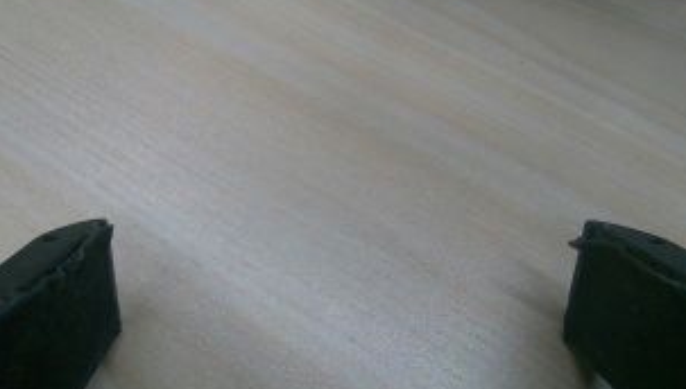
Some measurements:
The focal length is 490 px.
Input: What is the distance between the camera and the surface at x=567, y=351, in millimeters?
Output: 103 mm
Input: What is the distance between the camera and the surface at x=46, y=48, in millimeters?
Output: 128 mm
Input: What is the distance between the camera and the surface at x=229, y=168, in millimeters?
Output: 115 mm
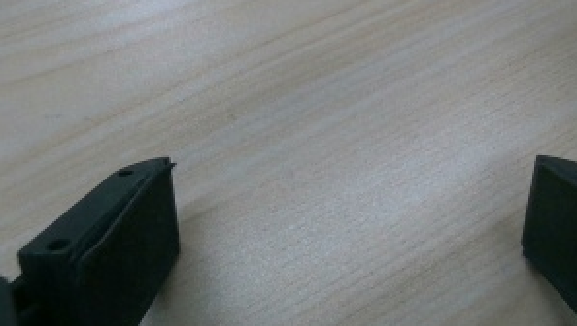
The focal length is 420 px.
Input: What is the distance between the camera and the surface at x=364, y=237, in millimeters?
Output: 104 mm
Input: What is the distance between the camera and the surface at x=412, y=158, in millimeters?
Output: 113 mm
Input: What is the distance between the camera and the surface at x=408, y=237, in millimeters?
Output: 104 mm
